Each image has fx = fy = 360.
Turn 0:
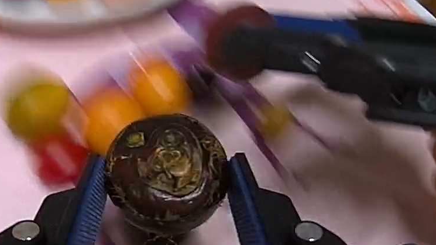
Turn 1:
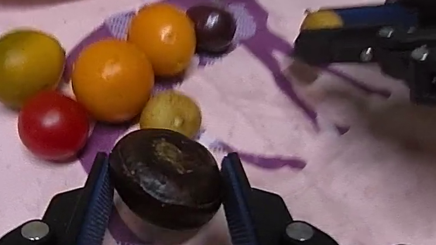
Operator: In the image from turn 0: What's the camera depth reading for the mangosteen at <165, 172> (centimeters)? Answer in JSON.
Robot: {"estimate_cm": 11.3}
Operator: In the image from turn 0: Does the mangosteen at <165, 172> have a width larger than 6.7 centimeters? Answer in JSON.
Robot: {"estimate": false}
